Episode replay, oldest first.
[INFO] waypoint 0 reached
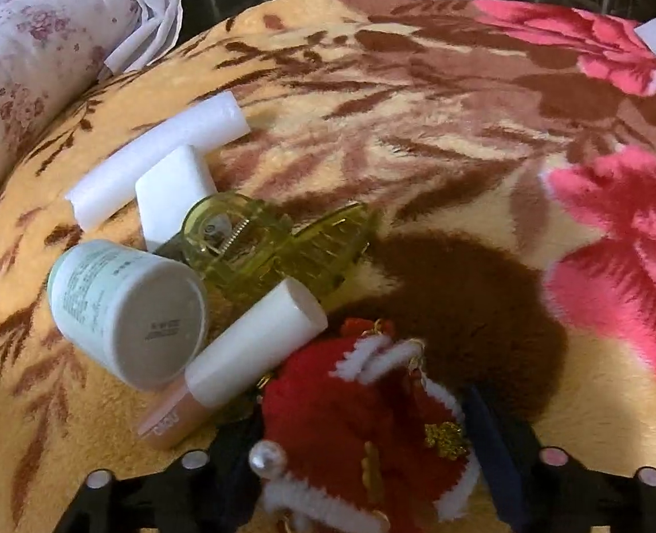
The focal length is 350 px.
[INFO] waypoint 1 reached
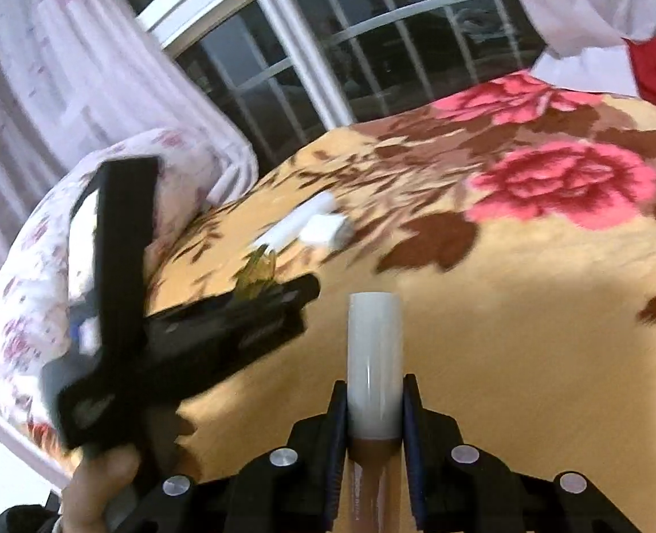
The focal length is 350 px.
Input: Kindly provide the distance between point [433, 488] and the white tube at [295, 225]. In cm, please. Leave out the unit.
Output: 37.5
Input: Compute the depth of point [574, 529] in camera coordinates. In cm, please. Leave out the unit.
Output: 4.0
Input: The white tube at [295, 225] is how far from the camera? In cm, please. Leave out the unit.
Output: 42.0
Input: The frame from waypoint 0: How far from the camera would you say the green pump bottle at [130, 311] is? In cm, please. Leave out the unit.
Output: 9.7
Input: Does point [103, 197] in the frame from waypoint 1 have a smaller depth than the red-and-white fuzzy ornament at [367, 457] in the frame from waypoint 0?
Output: No
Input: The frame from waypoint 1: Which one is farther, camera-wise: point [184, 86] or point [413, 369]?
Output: point [184, 86]
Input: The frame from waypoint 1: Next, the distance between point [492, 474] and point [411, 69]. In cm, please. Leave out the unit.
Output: 80.0
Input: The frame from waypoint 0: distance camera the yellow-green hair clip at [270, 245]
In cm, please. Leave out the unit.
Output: 9.9
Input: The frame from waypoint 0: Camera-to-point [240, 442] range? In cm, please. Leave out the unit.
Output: 7.9
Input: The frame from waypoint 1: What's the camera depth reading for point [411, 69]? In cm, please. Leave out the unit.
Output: 68.2
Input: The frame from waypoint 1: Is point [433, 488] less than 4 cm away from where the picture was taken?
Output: No
